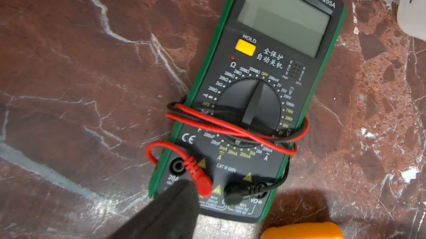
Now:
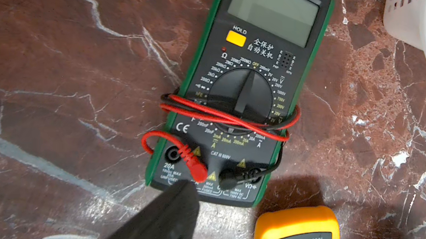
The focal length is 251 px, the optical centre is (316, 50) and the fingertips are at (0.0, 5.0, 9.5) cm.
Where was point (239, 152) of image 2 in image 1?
[245, 165]
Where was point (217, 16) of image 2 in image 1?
[227, 24]
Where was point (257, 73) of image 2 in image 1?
[266, 83]
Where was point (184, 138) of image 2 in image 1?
[189, 150]
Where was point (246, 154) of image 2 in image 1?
[252, 167]
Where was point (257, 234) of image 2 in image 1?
out of view
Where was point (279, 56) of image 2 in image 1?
[289, 66]
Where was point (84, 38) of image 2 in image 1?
[92, 44]
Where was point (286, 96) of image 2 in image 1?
[295, 108]
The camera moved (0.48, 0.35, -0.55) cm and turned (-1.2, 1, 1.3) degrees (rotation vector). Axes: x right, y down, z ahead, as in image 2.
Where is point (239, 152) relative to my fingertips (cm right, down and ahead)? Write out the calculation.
In image 1: (245, 165)
Lens distortion: small
With the camera's turn undone = (245, 165) rotated by (1.2, -1, -1.3) degrees = (243, 161)
Shift in y = 161 - 152 = 9 px, too small to triangulate
Depth by eye ≈ 17.6 cm
Right of the camera ≈ -5.4 cm
Down from the camera ≈ 6.7 cm
Offset = (right, down, depth) - fingertips = (-5.4, 6.7, 17.6) - (0.0, 5.0, 9.5) = (-5.4, 1.7, 8.1) cm
Between the fingers? no
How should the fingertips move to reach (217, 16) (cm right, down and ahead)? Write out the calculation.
In image 1: (227, 24)
Lens distortion: small
With the camera's turn undone = (227, 24) rotated by (1.2, -1, -1.3) degrees = (221, 21)
Shift in y = 21 - 16 = 5 px, too small to triangulate
Depth by eye ≈ 17.3 cm
Right of the camera ≈ -6.8 cm
Down from the camera ≈ -2.1 cm
Offset = (right, down, depth) - fingertips = (-6.8, -2.1, 17.3) - (0.0, 5.0, 9.5) = (-6.8, -7.1, 7.8) cm
Between the fingers? no
